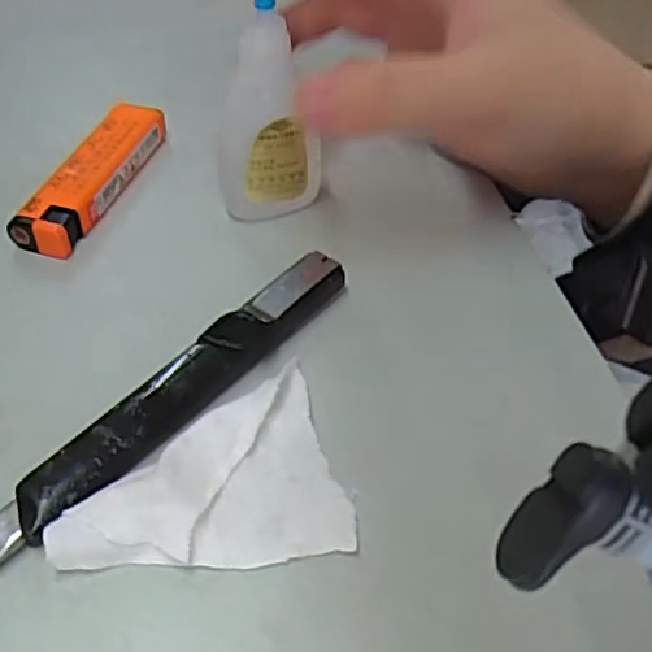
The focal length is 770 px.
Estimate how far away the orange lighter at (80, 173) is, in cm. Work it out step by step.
Opposite edges: (151, 106), (29, 251)
Actual size ≈ 7.0 cm
Apparent size = √((151 - 29)² + (251 - 106)²) = 189 px
Depth = focal length · actual size / apparent size = 770 · 7.0 / 189 = 28.5 cm
